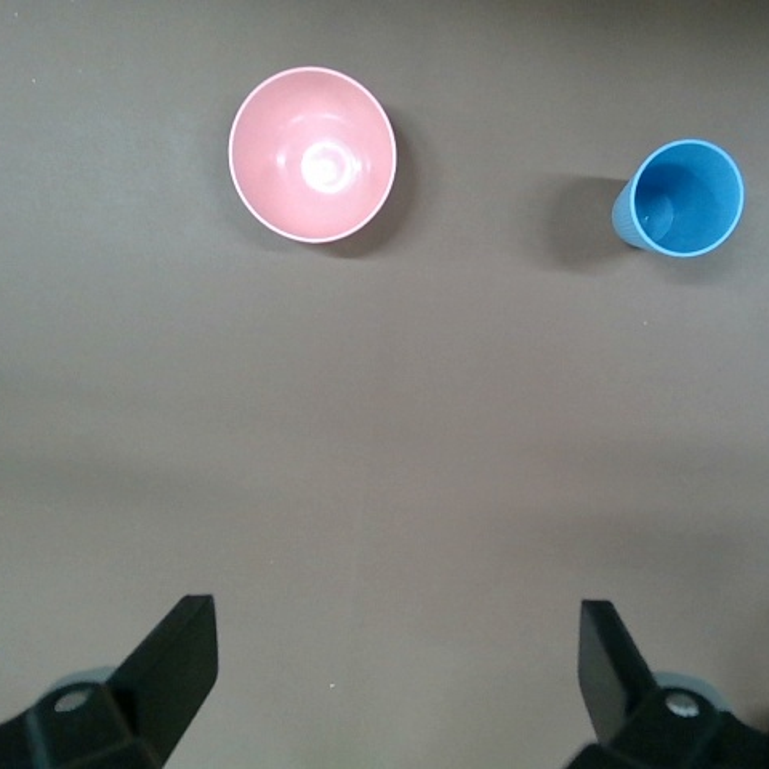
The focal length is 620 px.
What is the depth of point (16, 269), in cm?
56.6
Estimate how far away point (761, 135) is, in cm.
54.0
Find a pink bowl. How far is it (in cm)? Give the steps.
Pixel: (314, 152)
Edges: (251, 92), (373, 215)
Span in pixels = sqrt((373 - 251)^2 + (215 - 92)^2) = 173 px
Physical span ≈ 13.5 cm
Depth = focal length * physical span / span in pixels = 620 * 13.5 / 173 = 48.4 cm
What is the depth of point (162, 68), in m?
0.54
